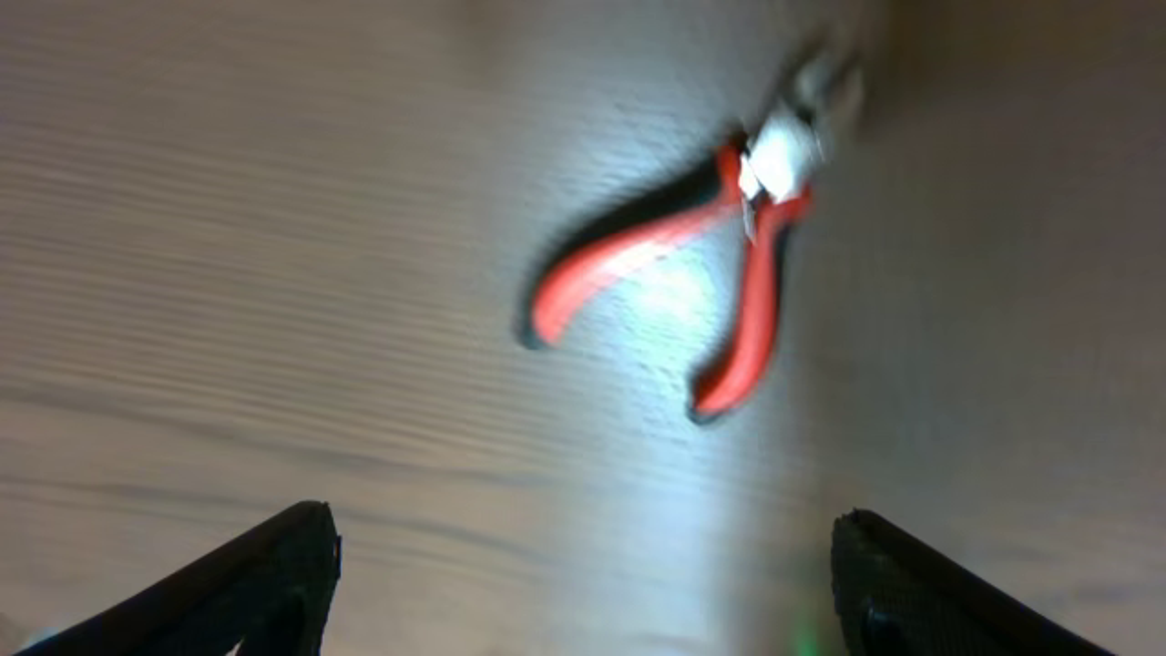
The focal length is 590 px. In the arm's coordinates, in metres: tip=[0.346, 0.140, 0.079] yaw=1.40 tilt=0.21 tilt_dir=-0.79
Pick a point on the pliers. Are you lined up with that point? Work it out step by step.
Pliers: at (751, 181)
Where the gripper would land: (625, 266)
Error right in the picture: about 0.028 m
Error up in the picture: about 0.030 m
Picture right, in the arm's axes = (cos(yaw), sin(yaw)) = (cos(1.40), sin(1.40)) = (0.170, 0.985)
Picture up, in the arm's axes = (-sin(yaw), cos(yaw)) = (-0.985, 0.170)
Move = error right * picture right + error up * picture up = 0.028 * (0.170, 0.985) + 0.030 * (-0.985, 0.170) = (-0.025, 0.033) m
Target = tip + move = (0.346, 0.140) + (-0.025, 0.033) = (0.321, 0.173) m
Distance to move = sqrt((-0.025)^2 + 0.033^2) = 0.041 m
Lined up (within 0.02 m)? 0.041 >= 0.02, so no
